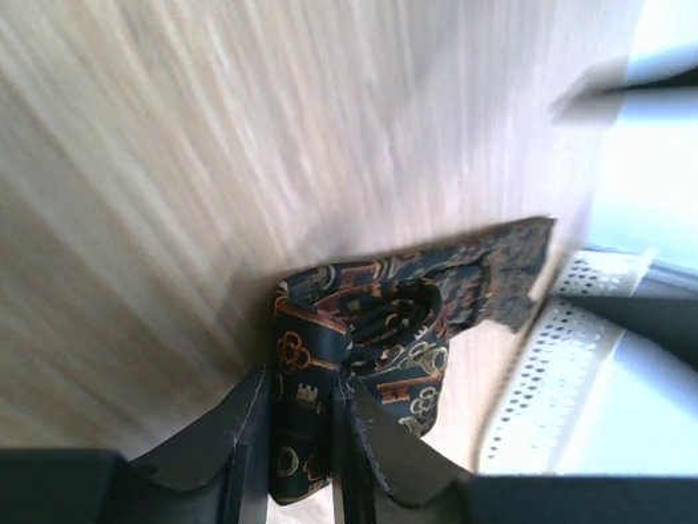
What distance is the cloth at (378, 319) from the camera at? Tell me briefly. It's 17.8 centimetres away.
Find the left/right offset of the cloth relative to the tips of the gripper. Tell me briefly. My estimate is 2.6 centimetres to the right.
